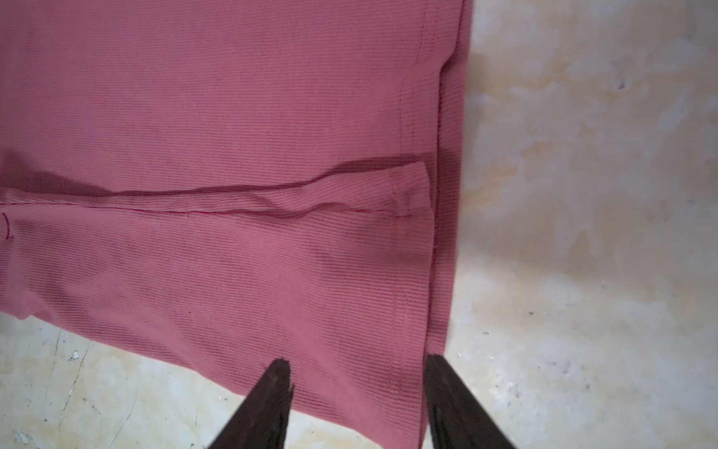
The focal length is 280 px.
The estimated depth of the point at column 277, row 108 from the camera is 15.5 cm.
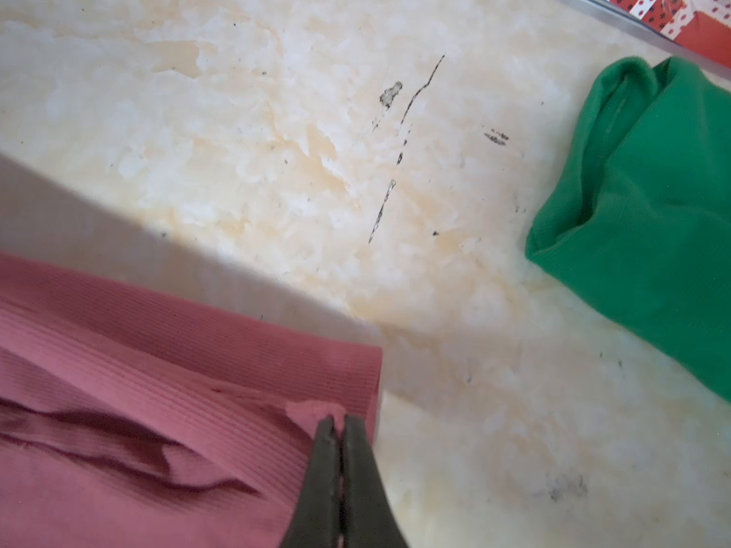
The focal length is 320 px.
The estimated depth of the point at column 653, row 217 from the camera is 16.3 cm.
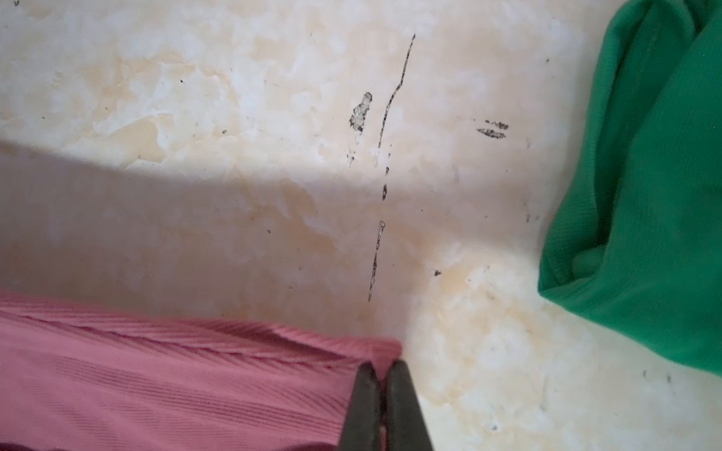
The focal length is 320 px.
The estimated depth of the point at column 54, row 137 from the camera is 22.6 cm.
